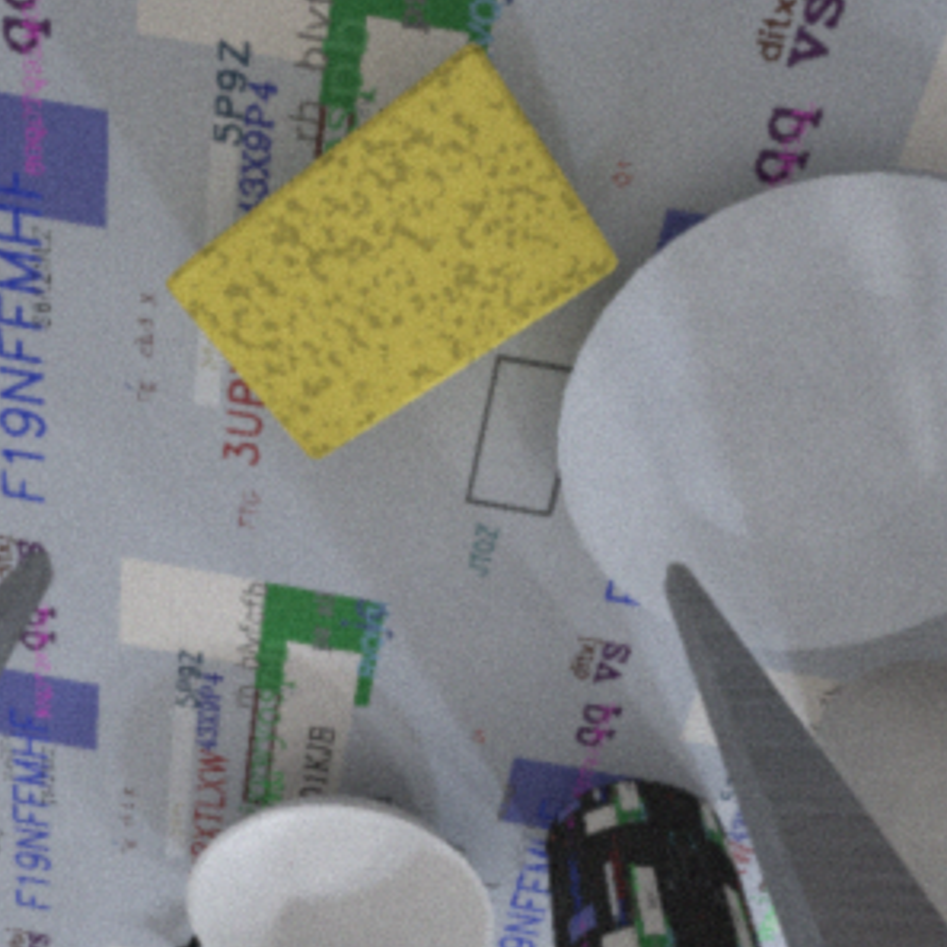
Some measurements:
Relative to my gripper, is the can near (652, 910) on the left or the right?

Right for the can near (652, 910).

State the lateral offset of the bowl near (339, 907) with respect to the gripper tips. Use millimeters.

Estimate: 25 millimeters to the left.

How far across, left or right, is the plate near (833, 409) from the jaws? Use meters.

It's 0.142 meters to the right.

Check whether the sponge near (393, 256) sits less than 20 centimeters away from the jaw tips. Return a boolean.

True

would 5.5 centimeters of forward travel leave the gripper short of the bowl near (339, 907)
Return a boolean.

True

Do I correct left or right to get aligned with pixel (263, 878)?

left

